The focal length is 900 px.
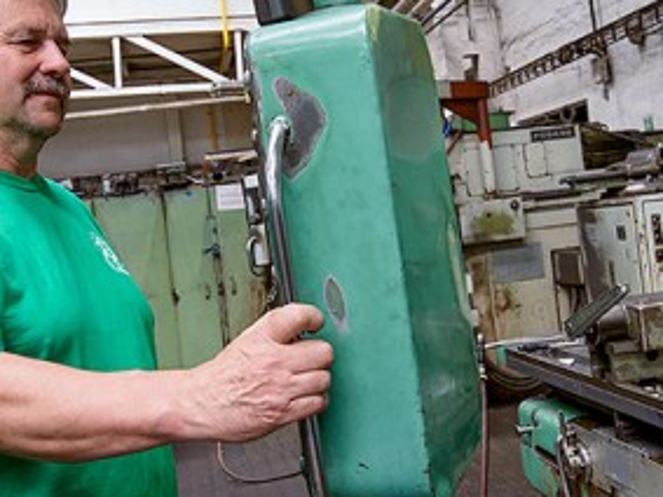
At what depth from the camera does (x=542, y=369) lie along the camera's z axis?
1.70 metres

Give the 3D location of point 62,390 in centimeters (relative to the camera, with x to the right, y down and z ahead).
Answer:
(-21, 11, 69)

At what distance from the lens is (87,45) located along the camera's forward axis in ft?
19.4

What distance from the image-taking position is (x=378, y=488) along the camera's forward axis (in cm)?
79

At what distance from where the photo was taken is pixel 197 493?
3.72 meters

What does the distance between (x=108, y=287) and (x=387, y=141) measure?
0.42 metres

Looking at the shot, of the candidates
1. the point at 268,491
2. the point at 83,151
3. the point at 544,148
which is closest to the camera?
the point at 268,491

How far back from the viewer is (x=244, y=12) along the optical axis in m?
5.22

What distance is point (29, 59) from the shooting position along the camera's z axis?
0.93m

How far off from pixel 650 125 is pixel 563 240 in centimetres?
69

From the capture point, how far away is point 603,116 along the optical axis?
471 centimetres

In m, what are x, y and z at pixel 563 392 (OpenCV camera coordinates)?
(0.44, 0.27, 1.71)

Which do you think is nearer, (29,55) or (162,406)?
(162,406)

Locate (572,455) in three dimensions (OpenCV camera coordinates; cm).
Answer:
(41, 35, 153)

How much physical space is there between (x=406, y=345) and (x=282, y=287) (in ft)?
0.40

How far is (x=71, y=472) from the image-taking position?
91 cm

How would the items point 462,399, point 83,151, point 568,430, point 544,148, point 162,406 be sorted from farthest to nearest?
1. point 83,151
2. point 544,148
3. point 568,430
4. point 462,399
5. point 162,406

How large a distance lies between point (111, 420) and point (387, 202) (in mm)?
287

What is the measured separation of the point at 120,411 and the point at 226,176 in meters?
4.59

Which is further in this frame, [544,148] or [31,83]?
[544,148]

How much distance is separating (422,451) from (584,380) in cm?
83

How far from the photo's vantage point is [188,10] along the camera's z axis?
5168 mm

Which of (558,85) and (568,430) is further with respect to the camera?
(558,85)
